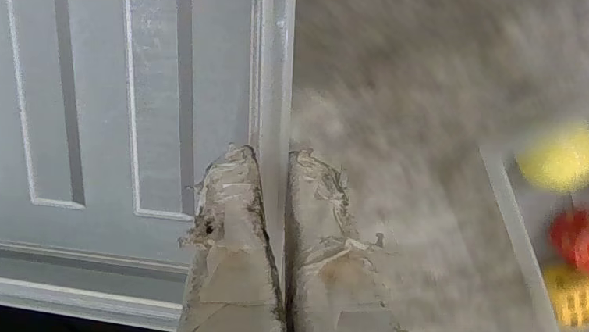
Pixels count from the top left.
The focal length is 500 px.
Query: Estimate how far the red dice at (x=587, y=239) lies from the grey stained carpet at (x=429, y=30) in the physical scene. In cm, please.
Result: They're about 24.1 cm apart.
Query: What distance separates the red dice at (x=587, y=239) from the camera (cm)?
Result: The red dice at (x=587, y=239) sits about 49.3 cm away.
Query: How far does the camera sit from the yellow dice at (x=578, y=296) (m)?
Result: It's roughly 0.509 m from the lens.
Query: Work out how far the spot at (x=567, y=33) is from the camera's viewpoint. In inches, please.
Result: 18.6 in or so.
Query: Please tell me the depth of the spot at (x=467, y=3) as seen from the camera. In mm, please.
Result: 458 mm from the camera.
